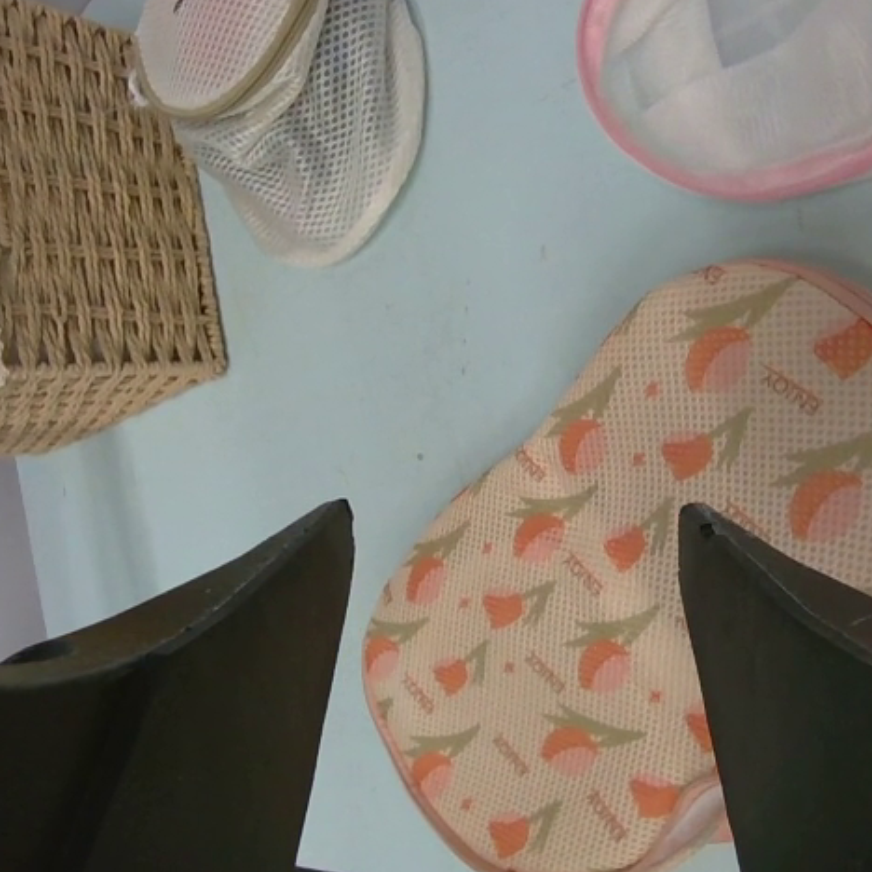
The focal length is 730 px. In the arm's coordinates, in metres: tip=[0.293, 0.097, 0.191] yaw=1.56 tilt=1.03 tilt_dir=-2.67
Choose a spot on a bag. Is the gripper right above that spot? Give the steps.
Bag: at (768, 394)
Where the gripper would land: (756, 474)
Gap right in the image ≈ 0.006 m
Gap up in the image ≈ 0.029 m
Image right, in the arm's axes = (cos(yaw), sin(yaw)) = (cos(1.56), sin(1.56)) = (0.011, 1.000)
Image up, in the arm's axes = (-sin(yaw), cos(yaw)) = (-1.000, 0.011)
Move = gap right · image right + gap up · image up = 0.006 · (0.011, 1.000) + 0.029 · (-1.000, 0.011) = (-0.029, 0.006) m
New position = tip + move = (0.293, 0.097) + (-0.029, 0.006) = (0.264, 0.103) m
Distance to move = √((-0.029)² + 0.006²) = 0.030 m
Lined up (within 0.02 m)? 0.030 ≥ 0.02, so no
